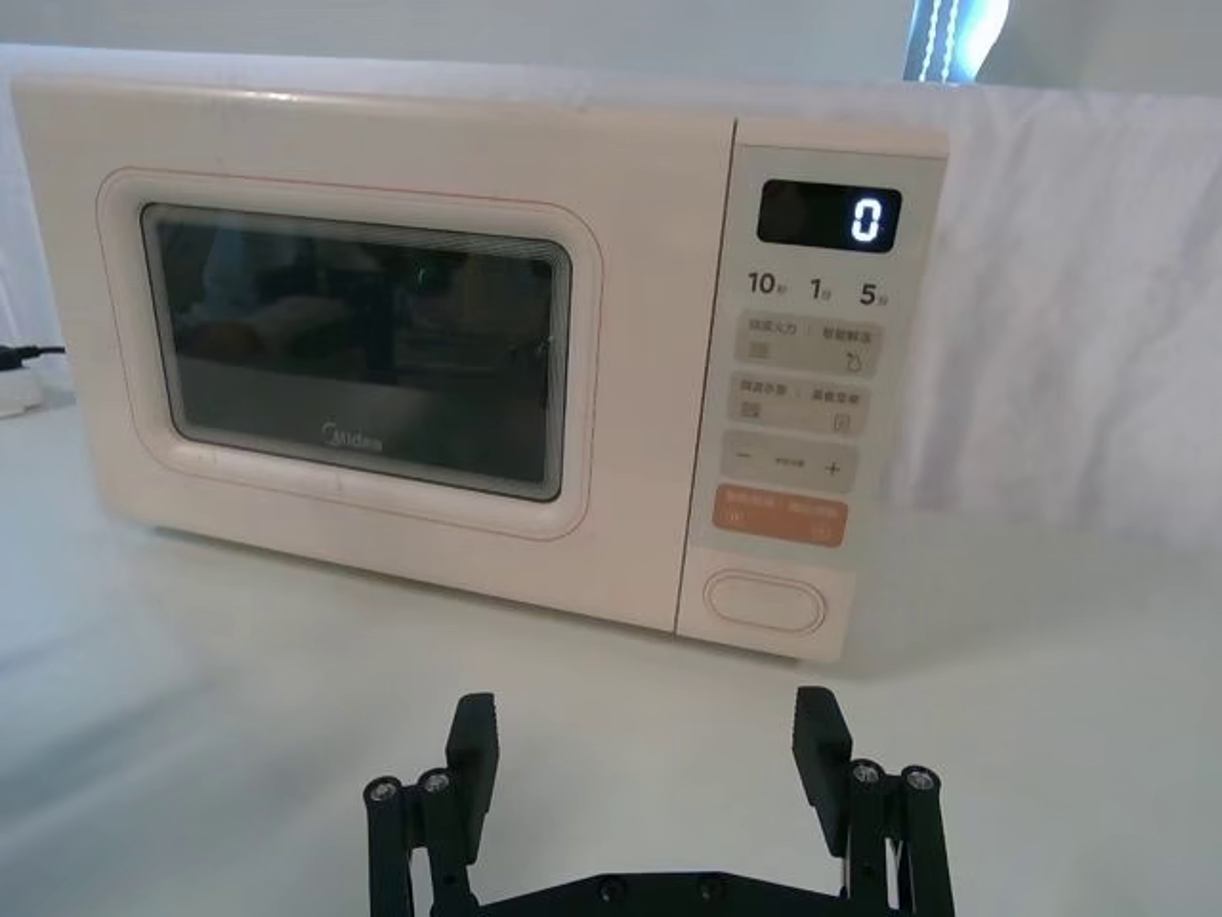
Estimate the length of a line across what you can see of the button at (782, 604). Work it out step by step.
Physical size ~ 5.7 cm
Opposite edges: (705, 591), (825, 612)
Size in pixels = sqrt((825 - 705)**2 + (612 - 591)**2) = 122 px
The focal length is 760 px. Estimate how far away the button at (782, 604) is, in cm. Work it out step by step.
Distance = focal length * physical size / size in pixels = 760 * 5.7 / 122 = 35.5 cm
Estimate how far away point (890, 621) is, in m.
0.43
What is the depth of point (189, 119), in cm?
34.0
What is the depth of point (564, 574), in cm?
38.2
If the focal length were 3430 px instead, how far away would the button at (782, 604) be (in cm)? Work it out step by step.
Distance = focal length * physical size / size in pixels = 3430 * 5.7 / 122 = 160.3 cm
